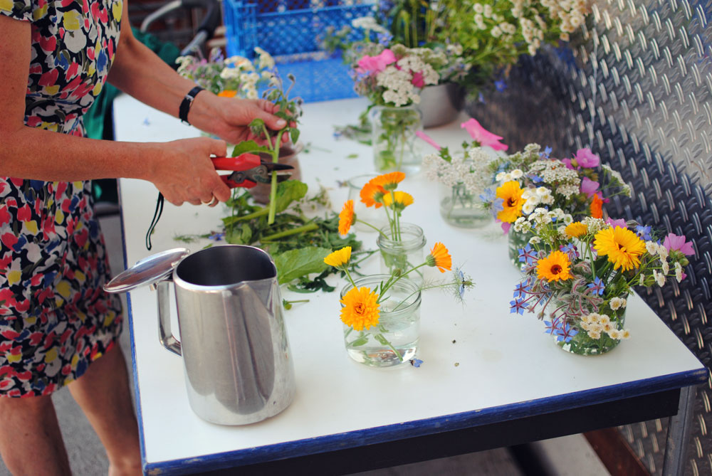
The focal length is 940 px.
Estimate the distance between the camera and the pitcher lid.
A: 99.6 cm
B: 224.0 cm
C: 66.4 cm
D: 149.4 cm
-> A
Quick one: depth of point column 1, row 92?
A: 241.4 cm
B: 161.0 cm
C: 107.4 cm
-> C
Would you say the glass jar vase at column 389, row 326 sits under 70 cm away from the camera?
A: Yes
B: No
-> B
depth check: the flower bouquet in jar at column 591, row 275 vs the pruning shears, which is farther
A: the flower bouquet in jar
B: the pruning shears
-> B
Please report how much more distance separates the camera from point column 671, row 29 than from the stainless steel pitcher at column 223, row 329.
A: 29.3 cm
B: 59.1 cm
C: 118.9 cm
D: 239.4 cm
-> A
Say the depth of point column 654, row 73.
A: 65.4 cm
B: 130.5 cm
-> B
